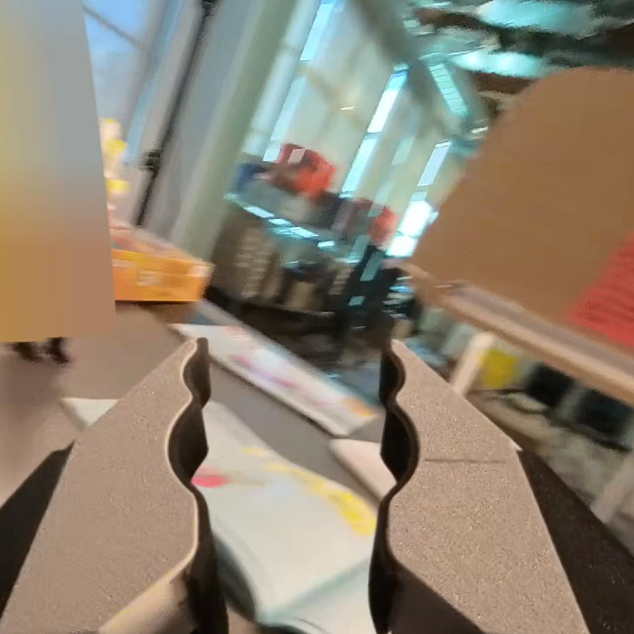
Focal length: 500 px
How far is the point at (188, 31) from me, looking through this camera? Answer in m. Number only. 3.564
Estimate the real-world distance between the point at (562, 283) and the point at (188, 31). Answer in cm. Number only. 380.3
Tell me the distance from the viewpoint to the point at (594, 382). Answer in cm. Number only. 35.1
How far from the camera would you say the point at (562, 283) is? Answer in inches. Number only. 15.4
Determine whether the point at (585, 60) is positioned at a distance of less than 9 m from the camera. yes
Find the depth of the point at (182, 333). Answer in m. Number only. 0.550
